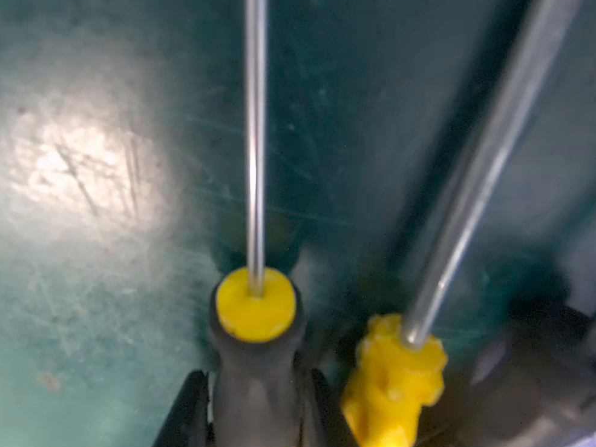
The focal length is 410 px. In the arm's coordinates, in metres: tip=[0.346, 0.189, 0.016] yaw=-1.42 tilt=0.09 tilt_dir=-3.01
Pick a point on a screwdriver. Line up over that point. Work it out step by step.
Screwdriver: pixel (256, 307)
Going straight down, the gripper lands at: (260, 414)
Offset right in the image ≈ -0.002 m
Offset up in the image ≈ 0.039 m
Image right, in the arm's axes = (cos(yaw), sin(yaw)) = (cos(-1.42), sin(-1.42)) = (0.150, -0.989)
Image up, in the arm's axes = (-sin(yaw), cos(yaw)) = (0.989, 0.150)
Move = offset right · image right + offset up · image up = -0.002 · (0.150, -0.989) + 0.039 · (0.989, 0.150) = (0.038, 0.008) m
New position = tip + move = (0.346, 0.189) + (0.038, 0.008) = (0.384, 0.197) m
Distance to move = √(0.038² + 0.008²) = 0.039 m
Already lined up (within 0.02 m)? 0.039 ≥ 0.02, so no
